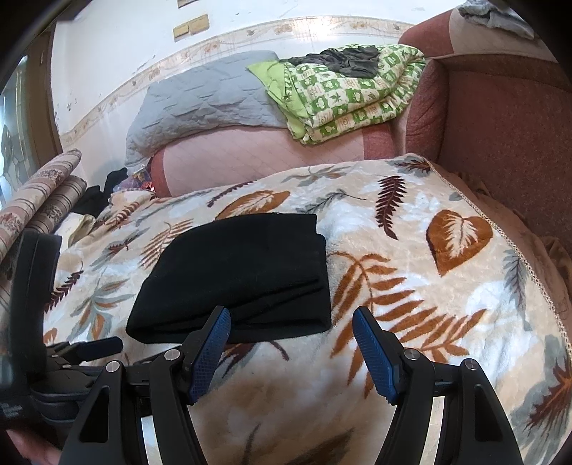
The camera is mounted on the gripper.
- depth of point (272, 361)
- 16.5 cm
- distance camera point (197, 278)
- 19.2 cm
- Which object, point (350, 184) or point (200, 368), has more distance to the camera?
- Point (350, 184)
